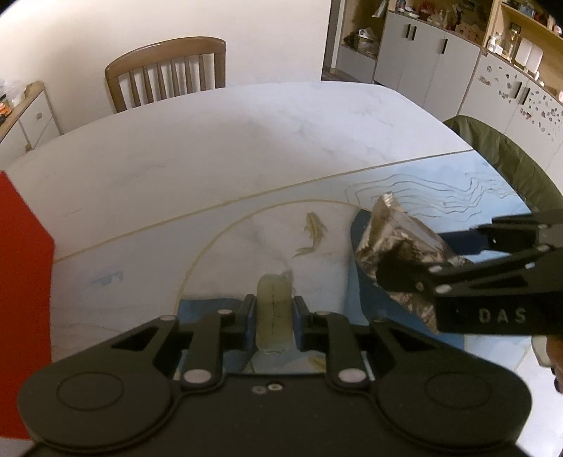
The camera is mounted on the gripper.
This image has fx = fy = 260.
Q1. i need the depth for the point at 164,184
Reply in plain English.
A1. Measured from the camera, the point at 164,184 is 26.9 centimeters away.

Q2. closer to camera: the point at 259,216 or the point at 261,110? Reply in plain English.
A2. Between the point at 259,216 and the point at 261,110, the one that comes first in depth is the point at 259,216.

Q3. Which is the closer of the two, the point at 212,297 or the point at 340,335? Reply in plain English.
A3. Between the point at 212,297 and the point at 340,335, the lens is nearest to the point at 340,335.

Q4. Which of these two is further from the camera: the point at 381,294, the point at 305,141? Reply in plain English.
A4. Out of the point at 381,294 and the point at 305,141, the one further from the camera is the point at 305,141.

